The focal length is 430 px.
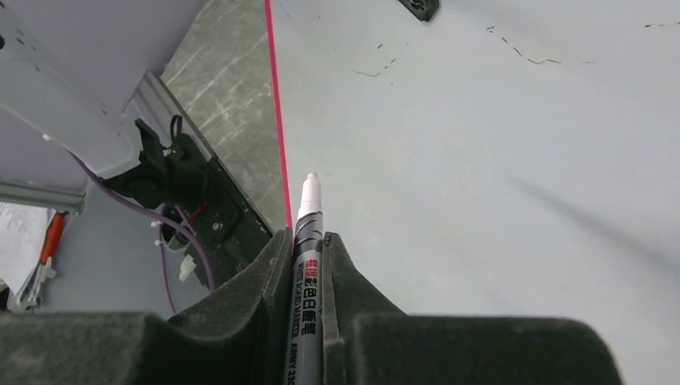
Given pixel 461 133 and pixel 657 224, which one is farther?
pixel 461 133

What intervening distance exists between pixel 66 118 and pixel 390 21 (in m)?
0.321

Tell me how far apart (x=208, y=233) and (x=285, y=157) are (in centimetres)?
23.9

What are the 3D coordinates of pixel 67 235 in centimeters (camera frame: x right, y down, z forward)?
(-54.1, 8.5, 82.7)

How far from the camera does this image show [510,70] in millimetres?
244

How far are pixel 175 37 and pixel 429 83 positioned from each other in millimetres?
628

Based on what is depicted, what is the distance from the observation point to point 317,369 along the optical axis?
89 millimetres

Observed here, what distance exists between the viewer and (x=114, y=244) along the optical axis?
722 mm

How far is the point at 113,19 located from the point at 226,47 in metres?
0.204

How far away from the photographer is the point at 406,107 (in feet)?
0.971

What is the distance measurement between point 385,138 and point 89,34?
60.1 centimetres

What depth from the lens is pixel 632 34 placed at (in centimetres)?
20.5

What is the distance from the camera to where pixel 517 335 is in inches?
1.33

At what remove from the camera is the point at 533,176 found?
257 mm

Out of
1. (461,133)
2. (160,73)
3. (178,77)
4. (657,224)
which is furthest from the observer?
(160,73)

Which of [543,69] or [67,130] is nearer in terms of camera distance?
[543,69]

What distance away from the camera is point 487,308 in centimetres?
31.1

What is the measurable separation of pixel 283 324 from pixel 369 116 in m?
0.240

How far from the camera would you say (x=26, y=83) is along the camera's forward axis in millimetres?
350

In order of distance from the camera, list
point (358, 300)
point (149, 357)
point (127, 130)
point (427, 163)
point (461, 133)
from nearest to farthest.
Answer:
point (149, 357) < point (358, 300) < point (461, 133) < point (427, 163) < point (127, 130)

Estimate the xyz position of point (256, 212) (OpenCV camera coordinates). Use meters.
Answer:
(-0.109, 0.026, 0.551)

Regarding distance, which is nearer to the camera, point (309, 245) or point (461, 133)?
point (309, 245)

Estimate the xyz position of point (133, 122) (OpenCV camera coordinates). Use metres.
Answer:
(-0.242, -0.082, 0.491)
